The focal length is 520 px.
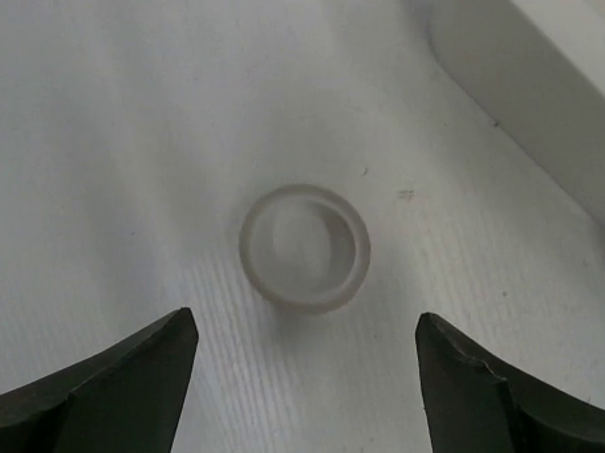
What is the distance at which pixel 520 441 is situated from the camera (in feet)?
0.221

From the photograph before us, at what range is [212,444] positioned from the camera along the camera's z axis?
220mm

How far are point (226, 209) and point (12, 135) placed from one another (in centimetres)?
9.7

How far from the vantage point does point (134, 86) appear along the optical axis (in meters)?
0.223

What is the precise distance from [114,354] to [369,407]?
134 millimetres

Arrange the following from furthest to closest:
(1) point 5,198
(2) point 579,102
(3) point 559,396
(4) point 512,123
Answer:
(1) point 5,198 → (4) point 512,123 → (2) point 579,102 → (3) point 559,396

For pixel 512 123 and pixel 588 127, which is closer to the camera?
pixel 588 127

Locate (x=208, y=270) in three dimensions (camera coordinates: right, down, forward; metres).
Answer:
(-0.039, 0.019, 0.220)

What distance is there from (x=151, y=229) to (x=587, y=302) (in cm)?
18.3

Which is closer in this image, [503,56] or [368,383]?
[503,56]

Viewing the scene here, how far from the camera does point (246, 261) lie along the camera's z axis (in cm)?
20.2

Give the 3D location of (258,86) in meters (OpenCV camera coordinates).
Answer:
(-0.018, -0.057, 0.218)

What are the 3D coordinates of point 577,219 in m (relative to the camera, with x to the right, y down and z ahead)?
(0.111, -0.003, 0.205)

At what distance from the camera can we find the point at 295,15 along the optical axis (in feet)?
0.709

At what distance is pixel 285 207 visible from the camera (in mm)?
215

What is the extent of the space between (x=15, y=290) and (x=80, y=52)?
0.346 feet

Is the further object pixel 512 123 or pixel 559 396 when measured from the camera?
pixel 512 123

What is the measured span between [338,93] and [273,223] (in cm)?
5.9

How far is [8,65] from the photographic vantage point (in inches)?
8.99

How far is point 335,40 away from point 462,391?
0.524ft

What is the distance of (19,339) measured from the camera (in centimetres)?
22.9

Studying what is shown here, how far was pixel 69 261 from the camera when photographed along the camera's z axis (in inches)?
8.90

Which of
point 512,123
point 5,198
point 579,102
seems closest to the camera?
point 579,102
